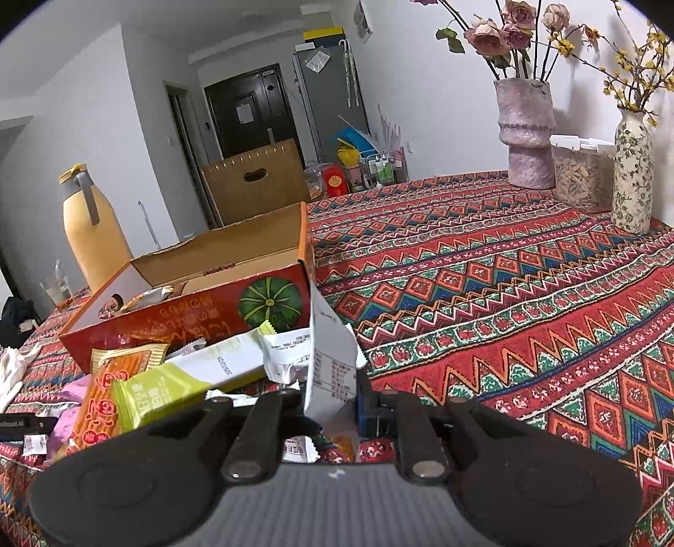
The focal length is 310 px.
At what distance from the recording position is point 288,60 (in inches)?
138.42

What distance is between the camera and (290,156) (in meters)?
1.156

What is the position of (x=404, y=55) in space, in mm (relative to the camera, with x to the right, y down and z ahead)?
(346, -1307, 1238)

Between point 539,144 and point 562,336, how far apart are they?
476mm

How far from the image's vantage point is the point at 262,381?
24.2cm

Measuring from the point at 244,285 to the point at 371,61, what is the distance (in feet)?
7.900

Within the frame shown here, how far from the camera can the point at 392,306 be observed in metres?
0.298

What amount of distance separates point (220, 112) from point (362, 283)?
4865mm

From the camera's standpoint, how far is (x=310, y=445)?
0.173 m

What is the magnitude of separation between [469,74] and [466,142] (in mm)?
294

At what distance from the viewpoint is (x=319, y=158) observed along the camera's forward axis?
285.1 centimetres

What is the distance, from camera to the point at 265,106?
3.912 m

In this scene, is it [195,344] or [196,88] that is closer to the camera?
[195,344]

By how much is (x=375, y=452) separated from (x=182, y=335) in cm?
21.6

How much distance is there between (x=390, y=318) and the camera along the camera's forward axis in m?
0.282

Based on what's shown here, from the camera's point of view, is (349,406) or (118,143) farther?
(118,143)

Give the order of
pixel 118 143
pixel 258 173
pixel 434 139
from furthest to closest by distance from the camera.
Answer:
1. pixel 118 143
2. pixel 434 139
3. pixel 258 173

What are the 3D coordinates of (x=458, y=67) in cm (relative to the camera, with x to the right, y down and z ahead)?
(43.7, -85.7, 83.4)

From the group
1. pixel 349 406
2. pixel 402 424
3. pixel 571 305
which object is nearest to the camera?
pixel 402 424

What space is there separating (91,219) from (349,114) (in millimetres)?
2761

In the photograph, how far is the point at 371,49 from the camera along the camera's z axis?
167.5 centimetres

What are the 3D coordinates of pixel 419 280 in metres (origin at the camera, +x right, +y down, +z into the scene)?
(0.086, -0.025, 0.326)

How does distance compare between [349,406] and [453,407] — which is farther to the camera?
[349,406]
